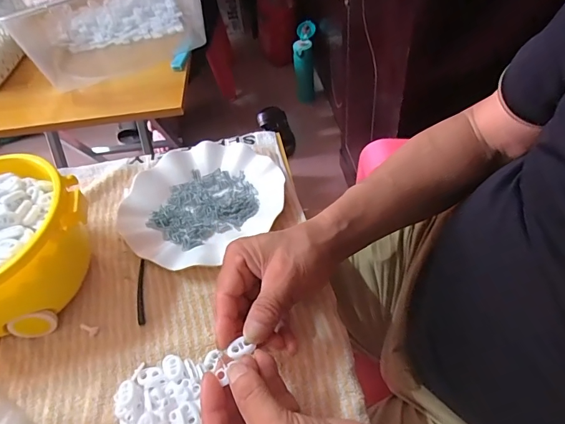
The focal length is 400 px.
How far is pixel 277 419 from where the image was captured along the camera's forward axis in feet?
0.79

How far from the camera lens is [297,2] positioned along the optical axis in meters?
1.45

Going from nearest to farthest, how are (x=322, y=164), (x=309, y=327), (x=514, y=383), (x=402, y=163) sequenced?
(x=514, y=383), (x=309, y=327), (x=402, y=163), (x=322, y=164)

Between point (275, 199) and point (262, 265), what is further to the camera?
point (275, 199)

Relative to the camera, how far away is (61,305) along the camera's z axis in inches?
15.15

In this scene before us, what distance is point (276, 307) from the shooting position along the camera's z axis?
1.021 ft

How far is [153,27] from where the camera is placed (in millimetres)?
788

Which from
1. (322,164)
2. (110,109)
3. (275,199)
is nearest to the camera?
(275,199)

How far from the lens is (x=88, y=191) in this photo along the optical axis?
50.2cm

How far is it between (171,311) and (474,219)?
0.30m

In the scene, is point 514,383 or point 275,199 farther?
point 275,199

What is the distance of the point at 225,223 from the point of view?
452 millimetres

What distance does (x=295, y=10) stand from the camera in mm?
1469

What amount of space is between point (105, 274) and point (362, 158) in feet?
1.15

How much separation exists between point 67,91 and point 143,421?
56.2 cm

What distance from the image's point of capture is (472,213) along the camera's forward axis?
0.36 metres

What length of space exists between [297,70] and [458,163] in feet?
3.43

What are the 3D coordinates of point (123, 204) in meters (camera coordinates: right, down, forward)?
(-0.182, -0.008, 0.458)

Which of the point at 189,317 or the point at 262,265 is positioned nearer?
the point at 262,265

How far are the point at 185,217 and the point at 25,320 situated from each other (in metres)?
0.18

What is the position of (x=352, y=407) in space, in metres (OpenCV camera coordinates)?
(0.057, 0.157, 0.322)

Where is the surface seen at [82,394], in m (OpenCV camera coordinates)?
(-0.175, 0.160, 0.351)

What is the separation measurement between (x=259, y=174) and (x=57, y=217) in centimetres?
22.0
